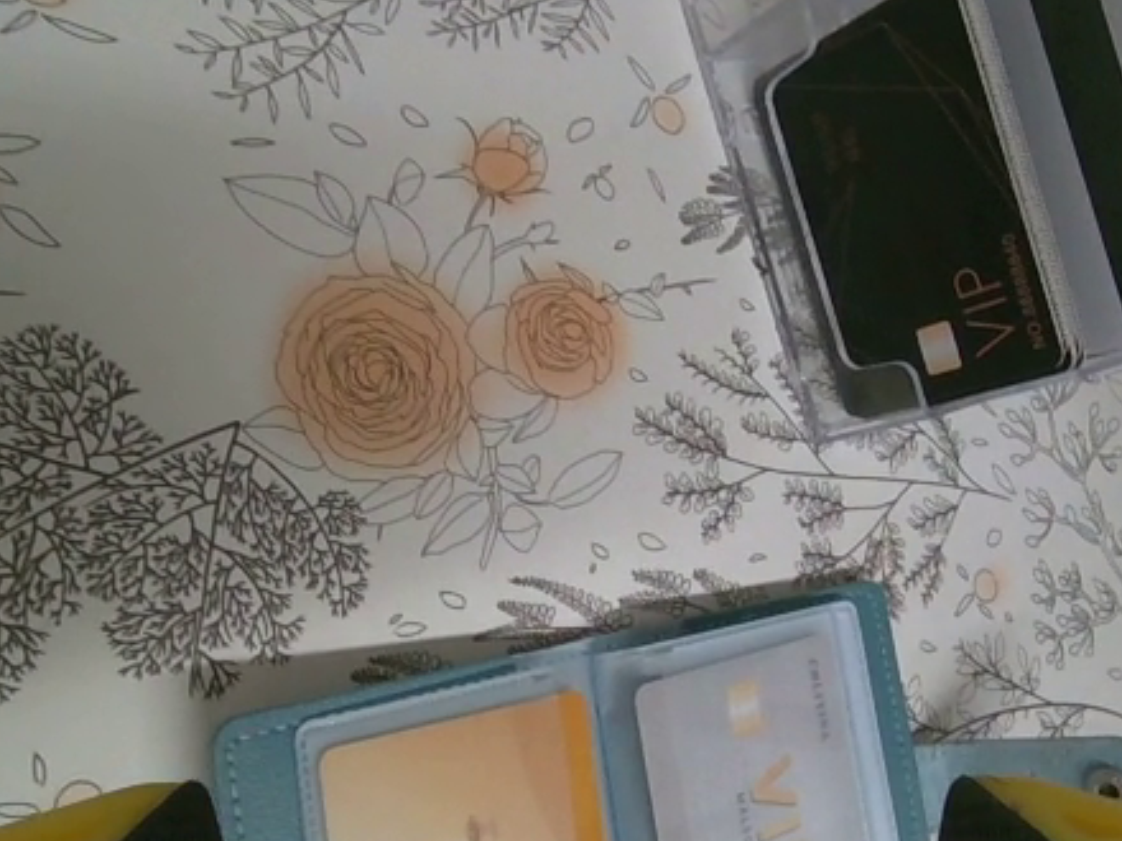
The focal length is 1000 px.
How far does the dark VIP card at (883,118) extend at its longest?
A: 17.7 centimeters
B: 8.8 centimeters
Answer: B
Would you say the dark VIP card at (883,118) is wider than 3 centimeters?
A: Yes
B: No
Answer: A
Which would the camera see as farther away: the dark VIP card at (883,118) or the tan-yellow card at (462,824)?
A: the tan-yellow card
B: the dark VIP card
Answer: B
